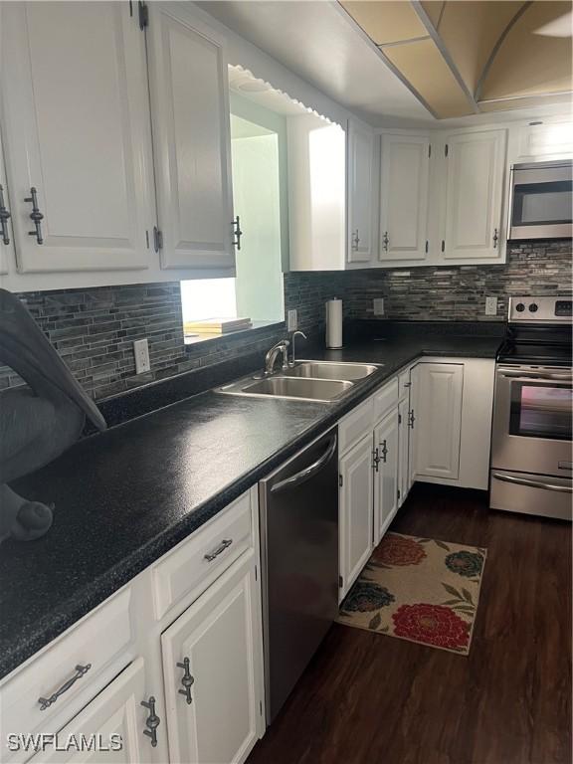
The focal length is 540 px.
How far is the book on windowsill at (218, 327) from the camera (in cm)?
239.6
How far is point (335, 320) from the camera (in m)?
3.150
